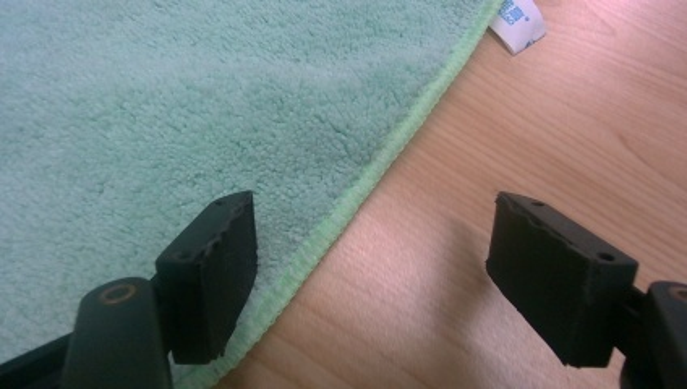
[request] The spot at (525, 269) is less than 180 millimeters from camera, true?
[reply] Yep.
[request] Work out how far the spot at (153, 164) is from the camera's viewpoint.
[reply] 96 millimeters.
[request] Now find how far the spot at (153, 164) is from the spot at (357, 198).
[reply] 57 millimeters.
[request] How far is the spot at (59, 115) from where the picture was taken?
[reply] 99 millimeters.
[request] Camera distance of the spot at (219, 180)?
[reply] 96 millimeters.
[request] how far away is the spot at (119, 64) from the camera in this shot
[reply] 108 millimeters.
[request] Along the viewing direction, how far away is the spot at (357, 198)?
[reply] 99 millimeters.
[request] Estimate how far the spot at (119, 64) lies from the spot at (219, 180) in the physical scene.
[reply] 53 millimeters.
